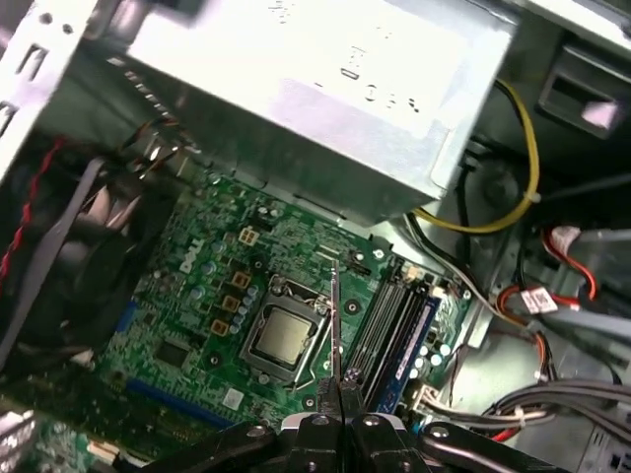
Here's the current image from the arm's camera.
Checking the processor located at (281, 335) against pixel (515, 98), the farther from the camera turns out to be the processor located at (281, 335).
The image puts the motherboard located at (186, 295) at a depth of 281mm.
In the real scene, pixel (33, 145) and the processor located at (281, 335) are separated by 188mm, point to point.
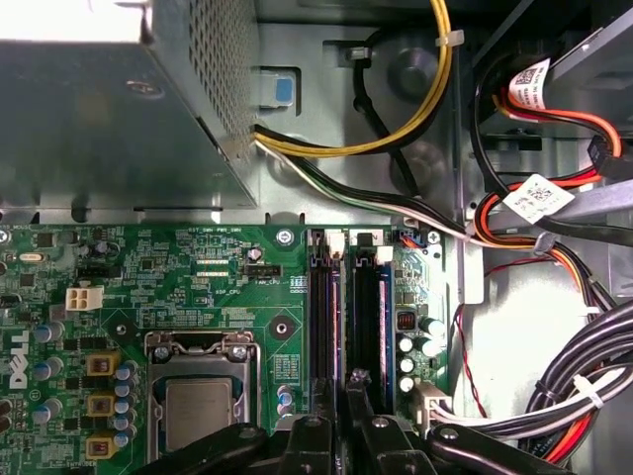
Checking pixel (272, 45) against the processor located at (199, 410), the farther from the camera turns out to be pixel (272, 45).
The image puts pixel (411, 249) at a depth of 193mm.
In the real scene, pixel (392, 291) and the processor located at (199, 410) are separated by 103mm, point to point.
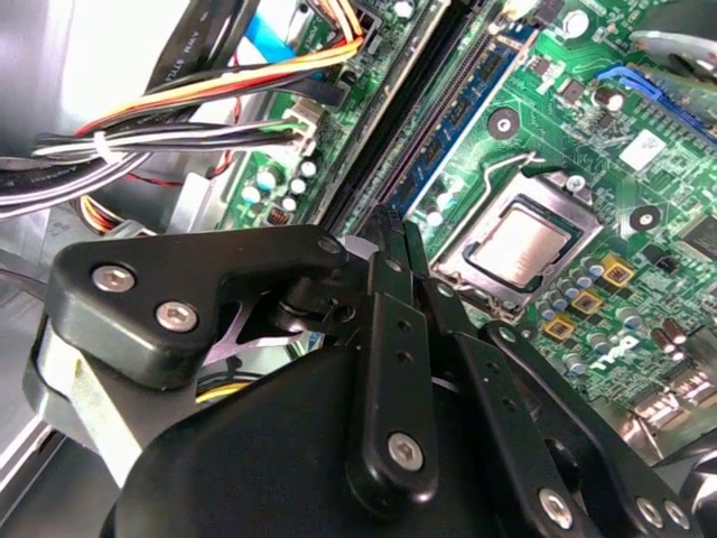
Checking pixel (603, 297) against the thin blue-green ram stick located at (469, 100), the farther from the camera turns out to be pixel (603, 297).
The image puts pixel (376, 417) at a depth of 69mm.
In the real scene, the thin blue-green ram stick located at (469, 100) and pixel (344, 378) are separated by 123mm, point to point.
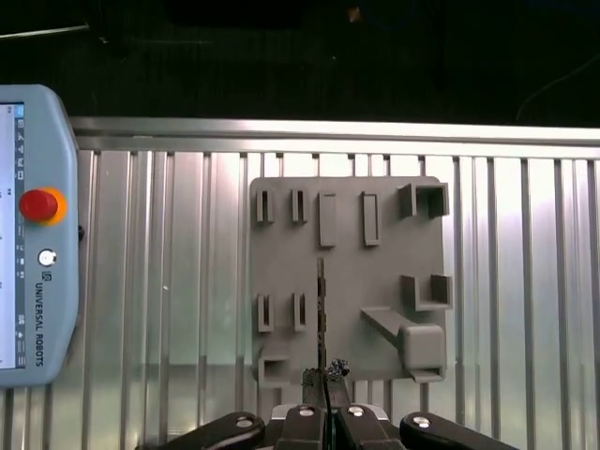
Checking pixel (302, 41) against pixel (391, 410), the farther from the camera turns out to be pixel (302, 41).
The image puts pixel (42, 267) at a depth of 354mm.
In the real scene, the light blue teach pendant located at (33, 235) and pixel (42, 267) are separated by 32mm, point to point.
